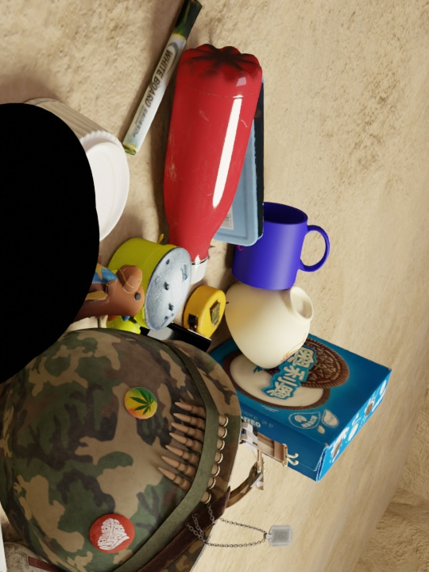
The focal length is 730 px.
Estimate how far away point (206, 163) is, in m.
0.656
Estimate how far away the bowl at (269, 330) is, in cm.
90.8
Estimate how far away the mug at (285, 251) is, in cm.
88.1
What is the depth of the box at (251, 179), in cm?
75.2
